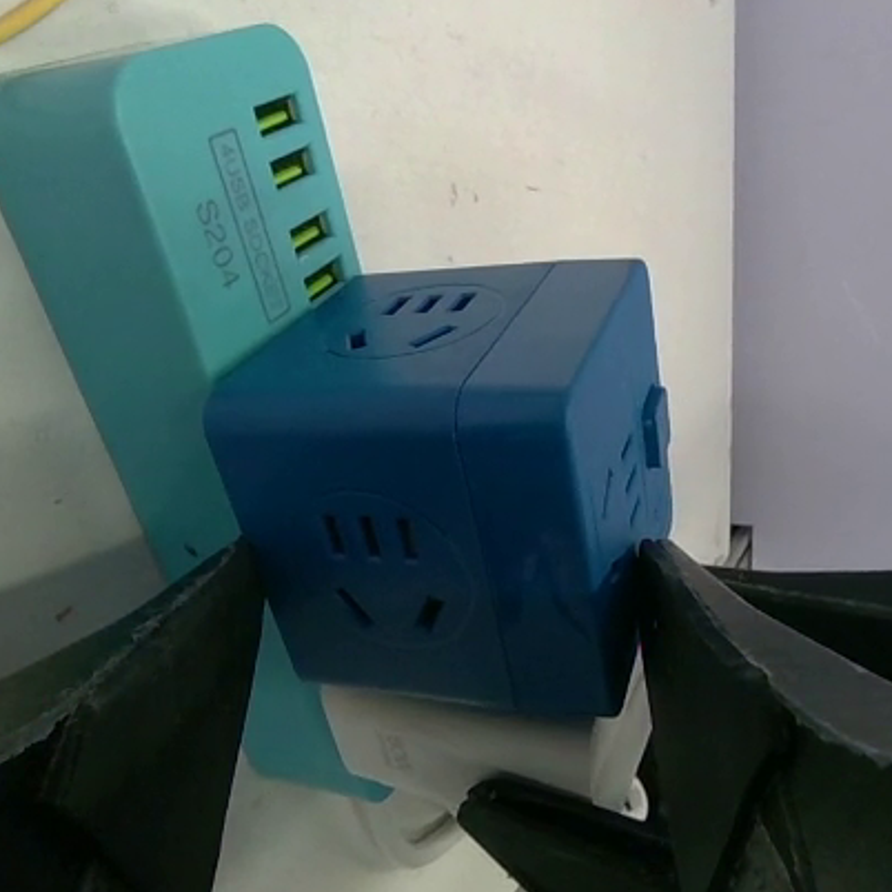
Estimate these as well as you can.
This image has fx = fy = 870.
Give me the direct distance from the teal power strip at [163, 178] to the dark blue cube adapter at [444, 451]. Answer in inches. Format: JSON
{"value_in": 2.3}
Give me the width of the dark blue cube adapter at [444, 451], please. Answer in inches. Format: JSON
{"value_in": 3.0}
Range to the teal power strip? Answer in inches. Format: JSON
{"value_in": 5.0}
